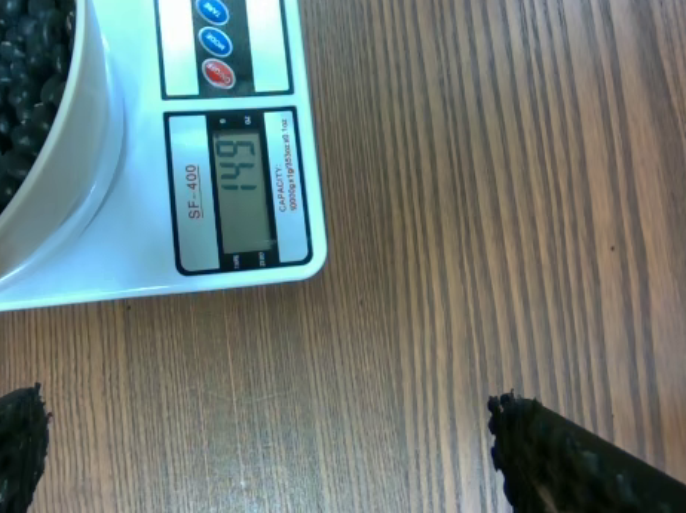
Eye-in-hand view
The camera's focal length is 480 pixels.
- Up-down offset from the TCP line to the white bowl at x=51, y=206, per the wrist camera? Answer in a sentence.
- Shift 2.3 centimeters up to line up.
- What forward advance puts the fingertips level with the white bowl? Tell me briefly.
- 5.5 centimeters from the fingertips.
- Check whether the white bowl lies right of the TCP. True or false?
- false
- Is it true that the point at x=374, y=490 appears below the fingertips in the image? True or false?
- True.
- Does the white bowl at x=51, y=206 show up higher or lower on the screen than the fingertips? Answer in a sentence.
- The white bowl at x=51, y=206 is higher in the frame.
